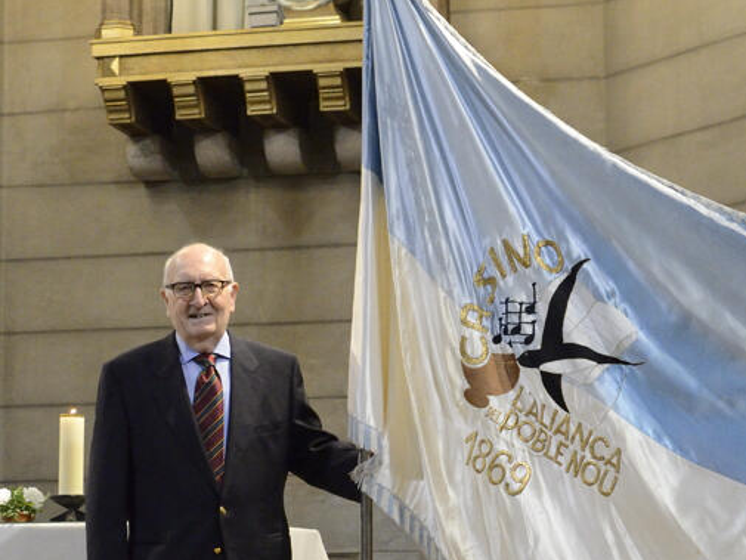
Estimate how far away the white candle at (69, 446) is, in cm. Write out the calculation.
Edges: (73, 406), (71, 496)
Actual size ≈ 26.7 cm
Apparent size = √((73 − 71)² + (496 − 406)²) = 90 px
Focal length ≈ 1640 px
Depth = focal length × actual size ÷ apparent size = 1640 × 26.7 ÷ 90 = 486.5 cm
